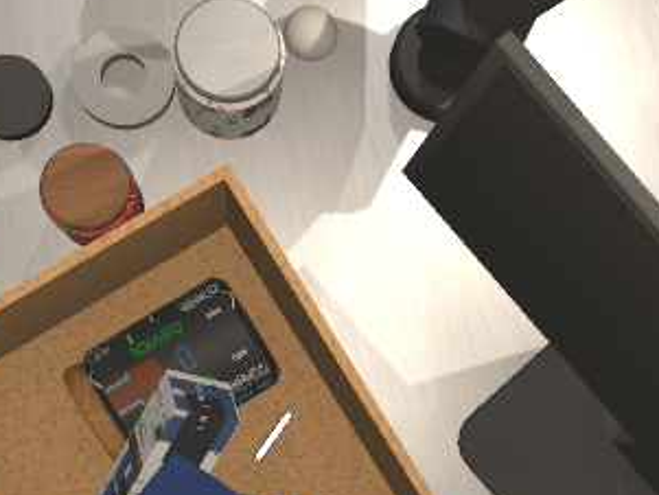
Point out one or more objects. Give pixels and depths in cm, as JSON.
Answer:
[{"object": "cap", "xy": [9, 97], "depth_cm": 99.6}, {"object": "ball", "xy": [309, 33], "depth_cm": 99.4}]

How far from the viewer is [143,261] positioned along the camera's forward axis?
3.080 ft

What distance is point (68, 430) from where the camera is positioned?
0.990 metres

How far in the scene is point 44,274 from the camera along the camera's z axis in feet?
2.576

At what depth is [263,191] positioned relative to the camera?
40.15 inches

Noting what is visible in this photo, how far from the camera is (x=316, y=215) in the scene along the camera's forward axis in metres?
1.020

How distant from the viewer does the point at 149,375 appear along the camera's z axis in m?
0.914

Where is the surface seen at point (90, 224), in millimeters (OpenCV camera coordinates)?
(-149, -14, 895)

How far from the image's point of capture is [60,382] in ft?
3.259

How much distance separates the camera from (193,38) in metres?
0.894
